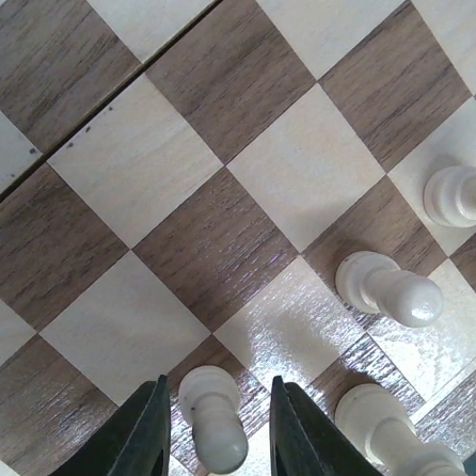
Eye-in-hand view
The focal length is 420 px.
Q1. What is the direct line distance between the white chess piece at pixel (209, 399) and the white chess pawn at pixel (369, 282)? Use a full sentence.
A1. Taking depth into account, the white chess piece at pixel (209, 399) and the white chess pawn at pixel (369, 282) are 4.8 cm apart.

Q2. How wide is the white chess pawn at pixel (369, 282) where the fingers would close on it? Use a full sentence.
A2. The width of the white chess pawn at pixel (369, 282) is 1.0 cm.

